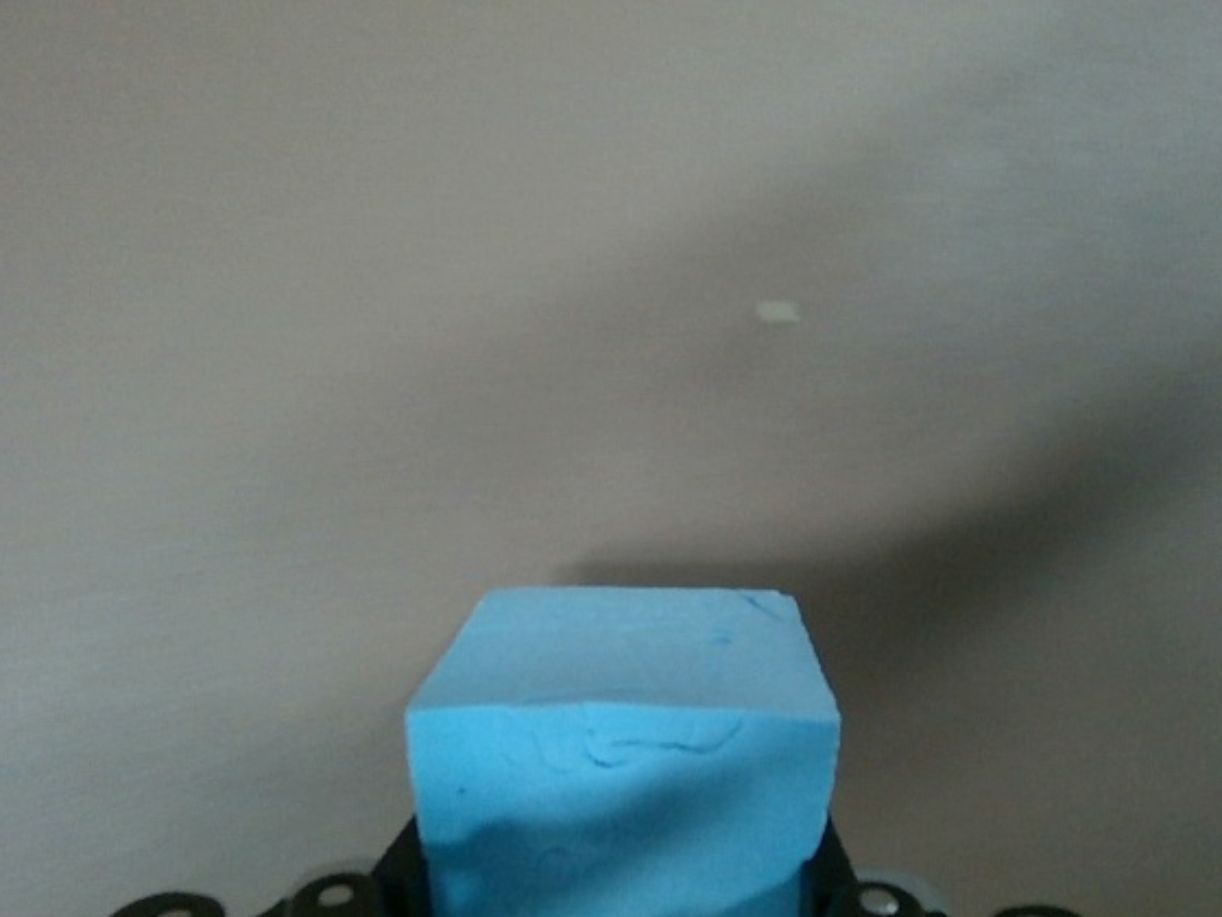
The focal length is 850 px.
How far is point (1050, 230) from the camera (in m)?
0.21
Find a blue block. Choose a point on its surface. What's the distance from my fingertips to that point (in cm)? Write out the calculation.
Where the fingertips would meet: at (628, 853), depth ≈ 16.4 cm
Blue block: at (623, 752), depth ≈ 11.5 cm
Forward = object depth - fingertip depth = 11.5 - 16.4 = -4.9 cm
Right of the fingertips ≈ 0.2 cm
Down from the fingertips ≈ -3.2 cm
Total distance = √(forward² + right² + down²) = √((-4.9)² + 0.2² + (-3.2)²) = 5.9 cm
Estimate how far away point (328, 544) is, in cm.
19.3
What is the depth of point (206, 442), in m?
0.19
